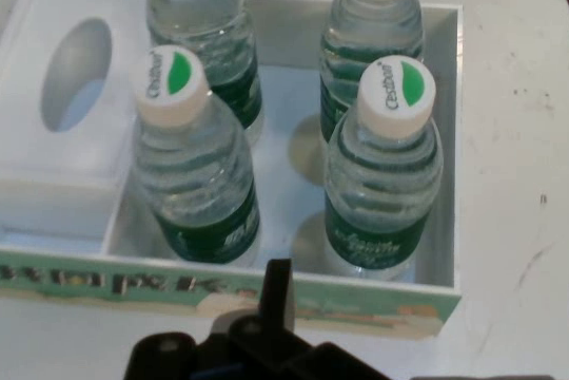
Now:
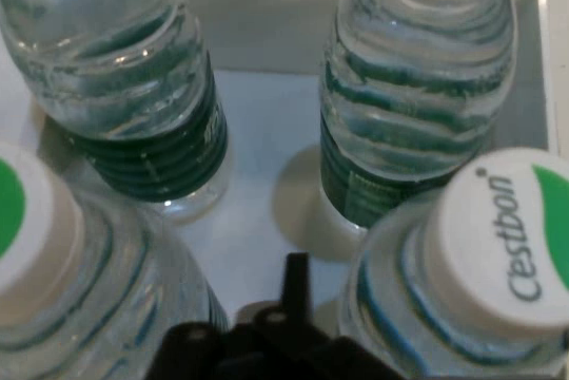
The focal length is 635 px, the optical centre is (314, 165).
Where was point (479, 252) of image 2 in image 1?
[375, 92]
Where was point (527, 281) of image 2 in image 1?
[393, 102]
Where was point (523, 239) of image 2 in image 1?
[393, 87]
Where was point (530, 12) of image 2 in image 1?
[453, 24]
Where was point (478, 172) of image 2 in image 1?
[378, 63]
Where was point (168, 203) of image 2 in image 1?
hidden
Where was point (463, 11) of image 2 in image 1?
[388, 7]
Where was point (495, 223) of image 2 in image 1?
[383, 82]
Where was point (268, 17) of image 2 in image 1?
[290, 26]
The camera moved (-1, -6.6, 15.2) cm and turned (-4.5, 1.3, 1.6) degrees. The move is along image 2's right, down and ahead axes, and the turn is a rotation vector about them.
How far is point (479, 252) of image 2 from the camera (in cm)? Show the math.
Same point in image 1: (375, 92)
Lens distortion: small
With the camera's turn undone = (375, 92) rotated by (4.5, -1.3, -1.6) degrees = (358, 40)
Disparity in y = 40 - 252 = -212 px
Pixels from centre = 40 - 165 = -125 px
Depth = (focal length · move down - pixels from centre · move ahead) / disparity = (635 · (-6.6) - (-125) · 15.2) / (-212) = (-4191 - (-1900)) / (-212) = -2291 / (-212) = 10.8 cm
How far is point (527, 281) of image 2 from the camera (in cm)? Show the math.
Same point in image 1: (393, 102)
Lens distortion: small
With the camera's turn undone = (393, 102) rotated by (4.5, -1.3, -1.6) degrees = (377, 49)
Disparity in y = 49 - 281 = -232 px
Pixels from centre = 49 - 165 = -116 px
Depth = (focal length · move down - pixels from centre · move ahead) / disparity = (635 · (-6.6) - (-116) · 15.2) / (-232) = (-4191 - (-1763.2)) / (-232) = -2427.8 / (-232) = 10.5 cm
